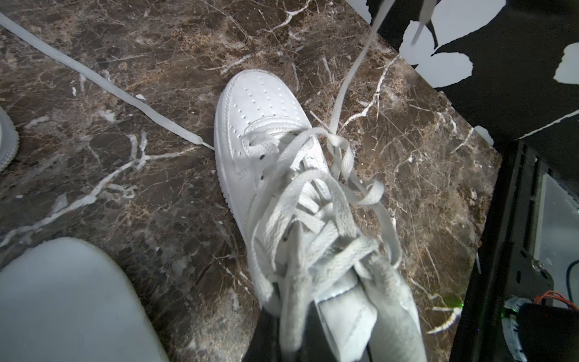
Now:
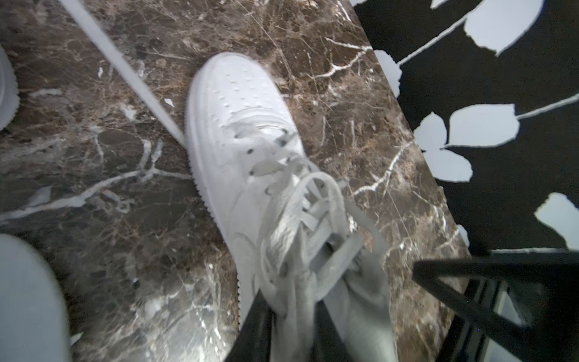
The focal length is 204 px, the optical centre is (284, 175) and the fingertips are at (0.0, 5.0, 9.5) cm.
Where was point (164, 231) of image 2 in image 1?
[169, 204]
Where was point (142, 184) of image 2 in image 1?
[139, 171]
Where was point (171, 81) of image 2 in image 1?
[136, 78]
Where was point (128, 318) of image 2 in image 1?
[161, 279]
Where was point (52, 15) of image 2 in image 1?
[20, 58]
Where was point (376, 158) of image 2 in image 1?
[359, 85]
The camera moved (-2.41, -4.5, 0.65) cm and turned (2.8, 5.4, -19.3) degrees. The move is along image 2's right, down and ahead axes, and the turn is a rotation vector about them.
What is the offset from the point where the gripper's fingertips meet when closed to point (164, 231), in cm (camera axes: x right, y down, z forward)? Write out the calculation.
In image 1: (169, 204)
Lens distortion: small
Corrected for the turn = (169, 204) rotated by (-2.8, -5.4, 19.3) degrees = (137, 170)
Shift in y = 170 - 231 = -61 px
Pixels from centre = 170 - 175 = -5 px
Depth = (focal length * move down - pixels from centre * move ahead) / shift = (204 * (-4.5) - (-5) * 0.65) / (-61) = (-918 - (-3.25)) / (-61) = -914.75 / (-61) = 15.0 cm
Right of the camera ≈ -8.9 cm
Down from the camera ≈ 3.9 cm
Offset = (right, down, depth) - fingertips = (-8.9, 3.9, 15.0) - (0.0, 5.0, 9.5) = (-8.9, -1.1, 5.5) cm
If I closed now, would that point be between the fingertips? no
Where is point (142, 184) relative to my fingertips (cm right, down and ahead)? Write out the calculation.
In image 1: (139, 171)
Lens distortion: small
Corrected for the turn = (139, 171) rotated by (-2.8, -5.4, 19.3) degrees = (118, 127)
Shift in y = 127 - 184 = -57 px
Pixels from centre = 127 - 175 = -48 px
Depth = (focal length * move down - pixels from centre * move ahead) / shift = (204 * (-4.5) - (-48) * 0.65) / (-57) = (-918 - (-31.2)) / (-57) = -886.8 / (-57) = 15.6 cm
Right of the camera = (x - centre x) * depth / focal length = (142 - 284) * 15.6 / 204 = -10.9 cm
Down from the camera = (y - centre y) * depth / focal length = (184 - 175) * 15.6 / 204 = 0.7 cm
Offset = (right, down, depth) - fingertips = (-10.9, 0.7, 15.6) - (0.0, 5.0, 9.5) = (-10.9, -4.3, 6.1) cm
If I closed now, would that point be between the fingertips? no
